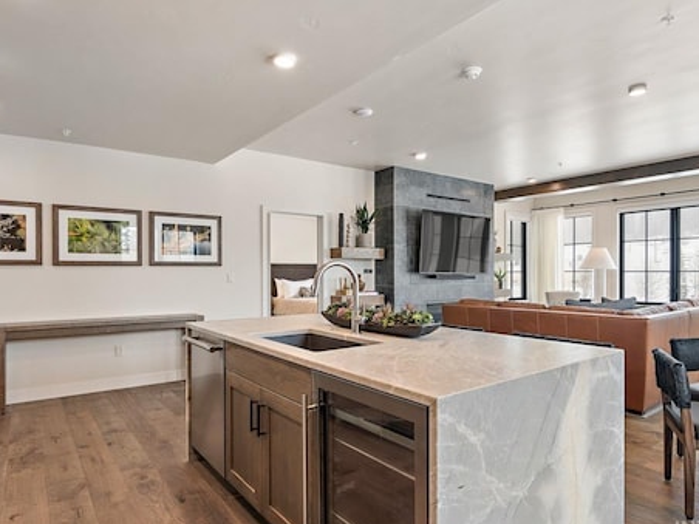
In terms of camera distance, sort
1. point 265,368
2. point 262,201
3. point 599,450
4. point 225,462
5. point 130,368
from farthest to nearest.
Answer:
point 262,201 → point 130,368 → point 225,462 → point 265,368 → point 599,450

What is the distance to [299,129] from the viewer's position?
16.7 ft

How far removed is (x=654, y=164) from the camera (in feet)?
21.3

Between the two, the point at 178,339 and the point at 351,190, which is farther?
the point at 351,190

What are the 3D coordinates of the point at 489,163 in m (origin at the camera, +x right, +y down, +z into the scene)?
(1.95, -1.37, 6.58)

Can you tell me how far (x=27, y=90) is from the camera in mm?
3414

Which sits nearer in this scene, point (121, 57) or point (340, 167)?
point (121, 57)

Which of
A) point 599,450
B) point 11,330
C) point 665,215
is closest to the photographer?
point 599,450

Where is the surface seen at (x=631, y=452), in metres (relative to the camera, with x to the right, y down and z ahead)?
(1.88, 1.27, 3.06)

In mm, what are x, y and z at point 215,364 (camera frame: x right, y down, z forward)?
(-741, 570, 2611)

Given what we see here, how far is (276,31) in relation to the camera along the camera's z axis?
2.59 meters

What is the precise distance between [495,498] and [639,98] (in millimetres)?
4155

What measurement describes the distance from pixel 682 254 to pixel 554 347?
7.08 m

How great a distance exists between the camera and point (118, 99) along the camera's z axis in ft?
11.8

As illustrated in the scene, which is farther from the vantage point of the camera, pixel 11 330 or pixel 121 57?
pixel 11 330

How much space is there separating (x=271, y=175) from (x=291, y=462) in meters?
4.66

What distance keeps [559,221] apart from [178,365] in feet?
24.2

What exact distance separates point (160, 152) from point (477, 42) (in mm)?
3441

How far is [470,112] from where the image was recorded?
4530 millimetres

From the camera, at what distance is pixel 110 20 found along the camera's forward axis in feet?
8.22

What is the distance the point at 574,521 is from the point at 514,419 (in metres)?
0.56

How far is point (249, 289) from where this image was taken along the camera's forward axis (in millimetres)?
5825

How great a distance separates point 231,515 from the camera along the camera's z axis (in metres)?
2.32
